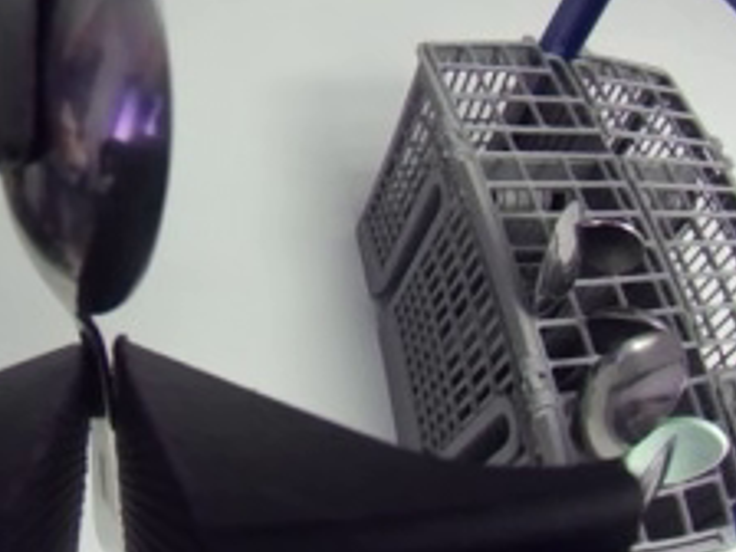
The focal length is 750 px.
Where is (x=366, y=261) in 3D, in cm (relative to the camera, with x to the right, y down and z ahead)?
(-0.1, -0.7, 38.5)

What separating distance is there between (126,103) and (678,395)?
0.595 ft

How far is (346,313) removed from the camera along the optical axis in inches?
14.44

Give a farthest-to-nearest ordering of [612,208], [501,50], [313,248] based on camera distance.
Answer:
[313,248]
[501,50]
[612,208]

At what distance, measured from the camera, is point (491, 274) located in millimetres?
255

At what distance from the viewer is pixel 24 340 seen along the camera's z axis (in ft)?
0.998

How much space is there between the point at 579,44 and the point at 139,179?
0.294 metres

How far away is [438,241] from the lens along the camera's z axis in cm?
30.6

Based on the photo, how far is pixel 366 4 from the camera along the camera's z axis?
530 millimetres

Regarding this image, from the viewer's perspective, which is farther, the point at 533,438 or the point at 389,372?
the point at 389,372

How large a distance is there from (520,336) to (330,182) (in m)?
0.206

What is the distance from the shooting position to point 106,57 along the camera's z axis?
0.065 meters

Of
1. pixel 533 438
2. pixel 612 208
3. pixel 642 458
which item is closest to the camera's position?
pixel 642 458

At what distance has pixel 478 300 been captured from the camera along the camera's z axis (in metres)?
0.271

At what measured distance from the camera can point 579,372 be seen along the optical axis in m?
0.232

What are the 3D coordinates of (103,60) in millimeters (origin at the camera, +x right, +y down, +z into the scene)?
(-25, -20, 65)

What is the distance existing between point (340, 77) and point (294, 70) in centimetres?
3.0

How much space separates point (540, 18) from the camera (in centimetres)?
59.1

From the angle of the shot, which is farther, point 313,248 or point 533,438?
point 313,248

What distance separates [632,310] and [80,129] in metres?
0.210

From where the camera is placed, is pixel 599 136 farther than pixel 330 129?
No

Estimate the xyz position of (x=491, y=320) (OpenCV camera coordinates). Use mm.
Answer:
(45, 16, 265)

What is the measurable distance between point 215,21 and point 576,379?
0.357m
